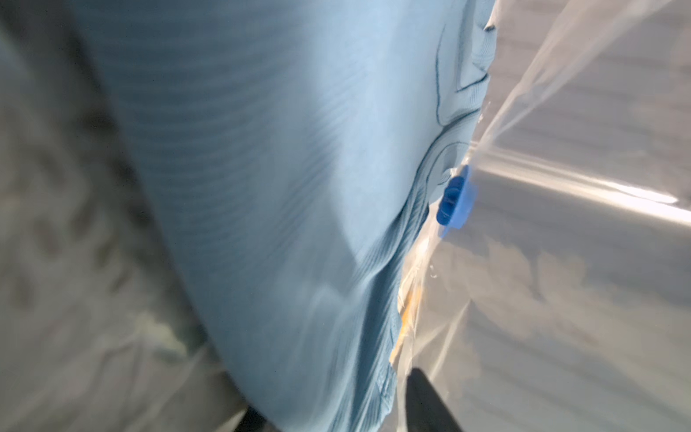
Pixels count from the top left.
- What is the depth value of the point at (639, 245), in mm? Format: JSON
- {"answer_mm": 572}
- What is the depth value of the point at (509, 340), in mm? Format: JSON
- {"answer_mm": 550}
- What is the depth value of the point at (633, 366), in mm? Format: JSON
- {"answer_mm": 502}
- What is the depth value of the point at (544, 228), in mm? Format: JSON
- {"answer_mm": 618}
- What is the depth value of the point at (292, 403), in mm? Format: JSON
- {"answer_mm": 85}
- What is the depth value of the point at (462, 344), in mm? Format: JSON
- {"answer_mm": 562}
